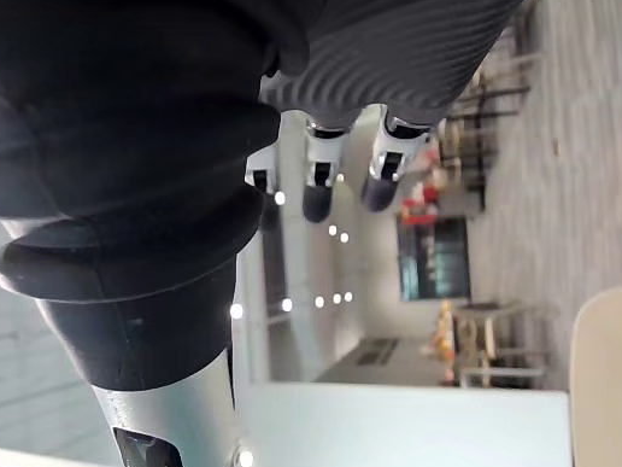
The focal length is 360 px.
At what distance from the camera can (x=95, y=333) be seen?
58 mm

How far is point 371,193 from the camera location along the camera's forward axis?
0.606ft

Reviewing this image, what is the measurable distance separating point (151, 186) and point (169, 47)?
1.9 centimetres

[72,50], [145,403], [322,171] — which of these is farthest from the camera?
[322,171]

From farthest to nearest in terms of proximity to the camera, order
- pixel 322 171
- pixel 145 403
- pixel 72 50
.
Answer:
1. pixel 322 171
2. pixel 145 403
3. pixel 72 50

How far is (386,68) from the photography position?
9.5cm

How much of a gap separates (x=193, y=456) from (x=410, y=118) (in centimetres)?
11.3

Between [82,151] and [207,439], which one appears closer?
[82,151]

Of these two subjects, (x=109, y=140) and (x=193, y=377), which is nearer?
(x=109, y=140)

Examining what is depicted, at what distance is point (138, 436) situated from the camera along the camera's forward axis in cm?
7.0

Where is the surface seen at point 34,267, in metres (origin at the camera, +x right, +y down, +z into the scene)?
(-0.042, 0.005, 0.052)

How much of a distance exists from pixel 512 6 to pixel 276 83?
5.2 cm

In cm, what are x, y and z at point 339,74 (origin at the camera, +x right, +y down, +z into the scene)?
(0.7, -3.9, 9.5)

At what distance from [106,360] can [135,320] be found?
0.034 ft

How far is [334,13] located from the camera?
0.250 feet

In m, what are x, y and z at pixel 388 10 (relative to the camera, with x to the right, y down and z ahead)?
(0.015, -0.044, 0.078)

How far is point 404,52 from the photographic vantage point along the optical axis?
9.0 centimetres

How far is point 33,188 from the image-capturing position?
49 millimetres

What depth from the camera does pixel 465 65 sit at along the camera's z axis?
0.096 meters

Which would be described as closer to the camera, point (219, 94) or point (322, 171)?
point (219, 94)

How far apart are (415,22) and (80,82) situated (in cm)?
6.6

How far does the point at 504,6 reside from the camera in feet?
0.270
